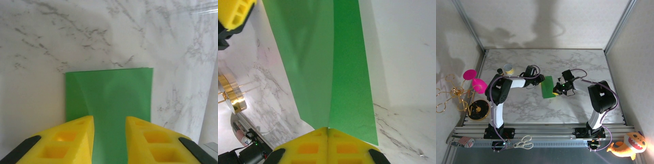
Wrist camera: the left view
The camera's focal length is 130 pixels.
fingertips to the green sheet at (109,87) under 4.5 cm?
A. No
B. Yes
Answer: B.
